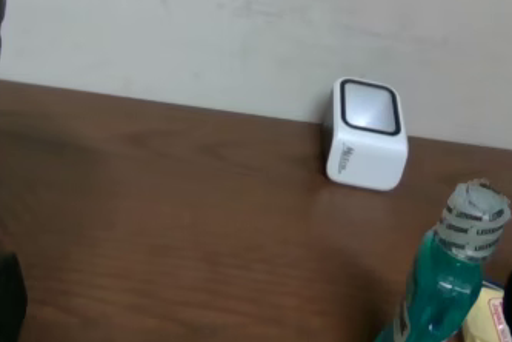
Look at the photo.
end effector to the bottle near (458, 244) axial: 5.7 in
lateral correction for the bottle: Right: 4.3 in
